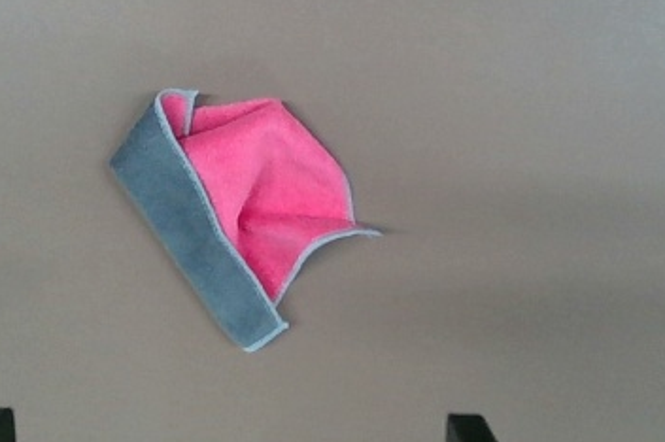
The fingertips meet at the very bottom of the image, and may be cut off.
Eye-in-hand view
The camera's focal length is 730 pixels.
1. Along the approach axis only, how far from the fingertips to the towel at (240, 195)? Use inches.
15.4 inches
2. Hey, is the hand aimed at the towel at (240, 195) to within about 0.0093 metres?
no
